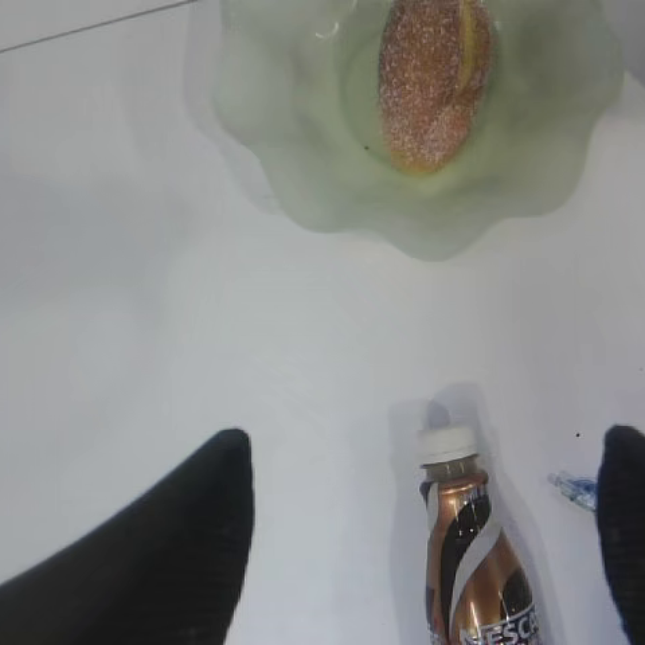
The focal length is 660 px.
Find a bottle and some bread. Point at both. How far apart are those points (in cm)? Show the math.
Bottle: at (480, 604), depth ≈ 32.9 cm
Bread: at (434, 53), depth ≈ 34.4 cm
Offset in the image plane ≈ 27.9 cm
Depth offset = 34.4 − 32.9 = 1.5 cm
Straight-line distance = √(offset in the image plane² + depth offset²) = √(27.9² + 1.5²) = 27.9 cm
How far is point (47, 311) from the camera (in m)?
0.395
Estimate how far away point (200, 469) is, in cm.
10.1
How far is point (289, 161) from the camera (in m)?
0.362
